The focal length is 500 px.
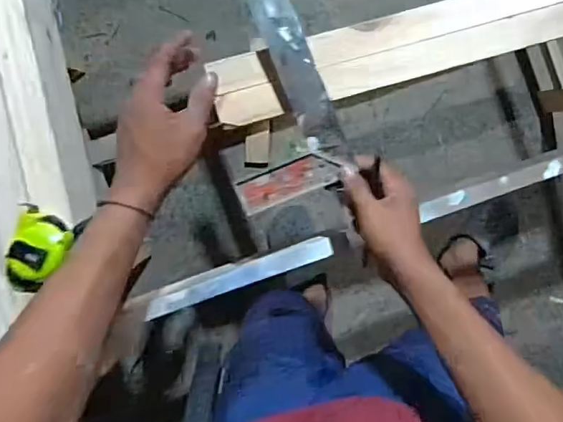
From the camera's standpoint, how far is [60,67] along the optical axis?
2.053 feet

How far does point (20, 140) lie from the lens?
0.590 meters

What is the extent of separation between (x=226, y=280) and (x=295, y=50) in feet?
1.006

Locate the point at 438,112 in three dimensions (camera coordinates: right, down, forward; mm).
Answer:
(441, -273, 1319)

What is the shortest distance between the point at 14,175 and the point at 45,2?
7.76 inches

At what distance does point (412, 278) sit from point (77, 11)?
50.30 inches

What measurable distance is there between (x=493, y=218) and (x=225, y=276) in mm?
880

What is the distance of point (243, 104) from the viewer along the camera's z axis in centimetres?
54.9

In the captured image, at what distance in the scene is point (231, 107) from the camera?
1.824 feet

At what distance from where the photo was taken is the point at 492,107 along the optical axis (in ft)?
4.211

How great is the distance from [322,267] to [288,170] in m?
0.818

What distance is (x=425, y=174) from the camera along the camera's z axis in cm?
135.1

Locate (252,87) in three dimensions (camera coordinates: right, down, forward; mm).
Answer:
(-27, -134, 539)

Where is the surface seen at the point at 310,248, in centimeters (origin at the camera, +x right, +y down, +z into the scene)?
(4.1, 4.2, 63.4)

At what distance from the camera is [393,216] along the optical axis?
0.486 metres

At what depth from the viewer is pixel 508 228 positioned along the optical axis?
1.299m

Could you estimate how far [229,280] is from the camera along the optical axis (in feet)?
2.193
